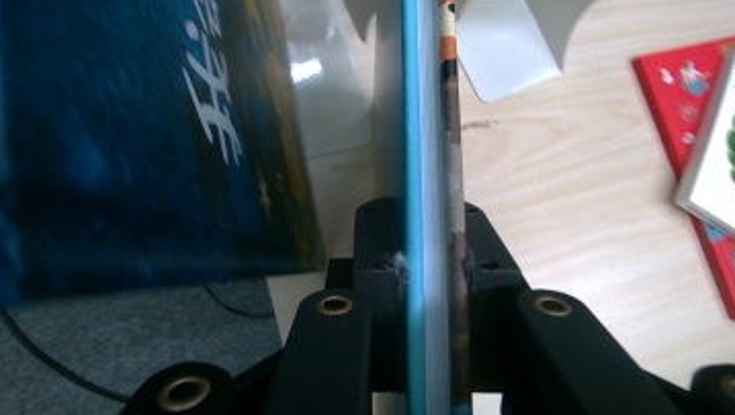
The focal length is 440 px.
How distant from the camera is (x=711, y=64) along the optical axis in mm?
405

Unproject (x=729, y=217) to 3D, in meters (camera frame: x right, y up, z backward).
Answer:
(0.302, -0.009, -0.361)

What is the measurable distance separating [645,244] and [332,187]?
27.0 centimetres

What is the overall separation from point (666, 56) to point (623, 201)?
0.146m

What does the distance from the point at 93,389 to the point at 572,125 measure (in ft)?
3.096

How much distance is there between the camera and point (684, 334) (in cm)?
36.3

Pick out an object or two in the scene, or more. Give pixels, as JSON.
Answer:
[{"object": "blue cover", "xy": [117, 113]}]

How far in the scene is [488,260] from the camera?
83mm

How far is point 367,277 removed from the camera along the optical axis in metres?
0.078

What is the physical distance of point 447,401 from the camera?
0.071 m

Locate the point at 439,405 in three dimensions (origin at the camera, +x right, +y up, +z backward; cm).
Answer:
(1.2, -3.2, -7.1)

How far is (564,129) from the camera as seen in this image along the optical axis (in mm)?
377

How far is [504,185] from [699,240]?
0.187 metres

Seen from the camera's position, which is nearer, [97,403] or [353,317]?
[353,317]

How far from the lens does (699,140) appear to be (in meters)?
0.383

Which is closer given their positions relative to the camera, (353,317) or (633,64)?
(353,317)

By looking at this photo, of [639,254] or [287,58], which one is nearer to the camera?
[287,58]

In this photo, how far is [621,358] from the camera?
5.9cm
